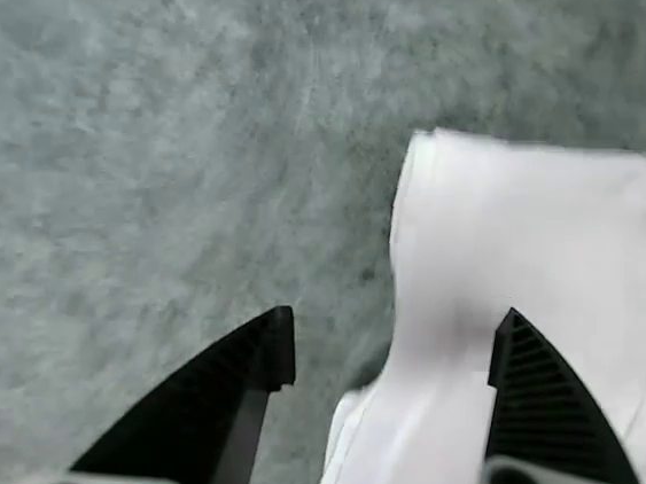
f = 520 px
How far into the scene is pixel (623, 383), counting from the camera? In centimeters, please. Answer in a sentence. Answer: The estimated depth of pixel (623, 383) from the camera is 16.2 cm.
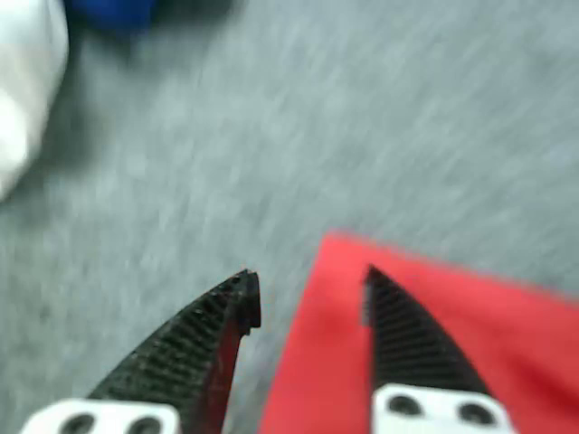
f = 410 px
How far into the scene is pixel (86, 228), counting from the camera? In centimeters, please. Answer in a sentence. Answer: The estimated depth of pixel (86, 228) from the camera is 16.9 cm.
